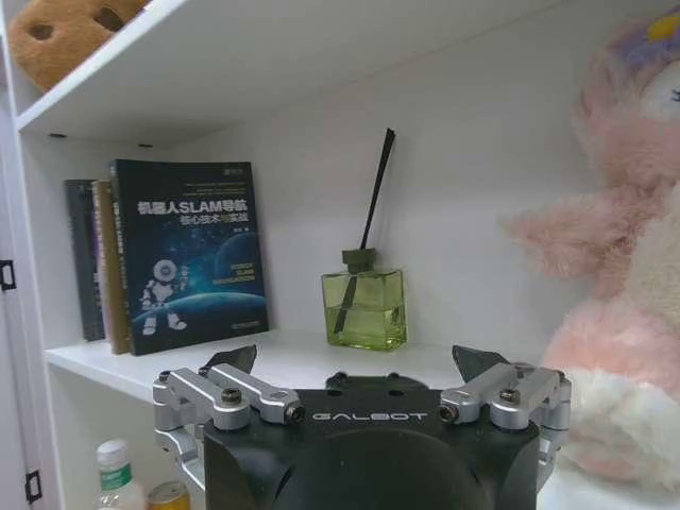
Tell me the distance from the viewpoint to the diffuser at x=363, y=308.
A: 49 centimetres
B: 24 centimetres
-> A
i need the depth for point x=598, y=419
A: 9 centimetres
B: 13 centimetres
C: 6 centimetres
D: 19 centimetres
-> D
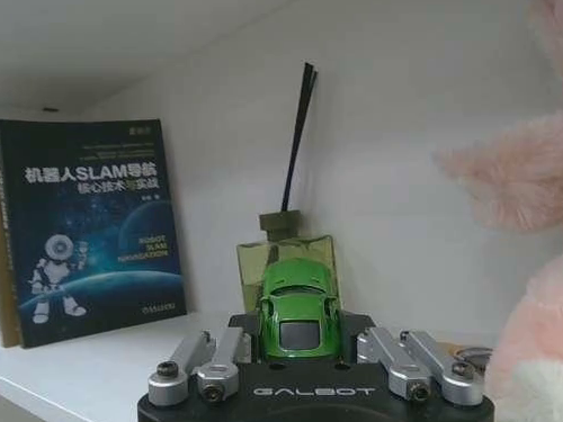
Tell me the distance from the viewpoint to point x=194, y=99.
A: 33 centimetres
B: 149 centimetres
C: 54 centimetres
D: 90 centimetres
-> C
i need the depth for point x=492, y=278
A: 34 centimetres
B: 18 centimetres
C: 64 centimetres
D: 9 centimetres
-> A
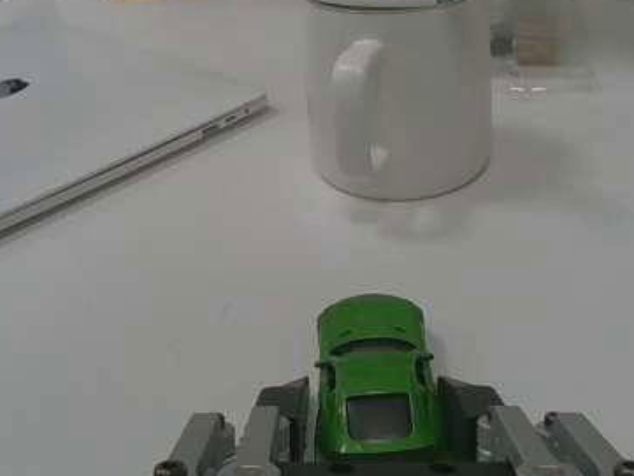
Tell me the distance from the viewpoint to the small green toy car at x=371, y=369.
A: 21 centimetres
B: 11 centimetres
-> A
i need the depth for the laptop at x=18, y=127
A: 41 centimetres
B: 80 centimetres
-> A
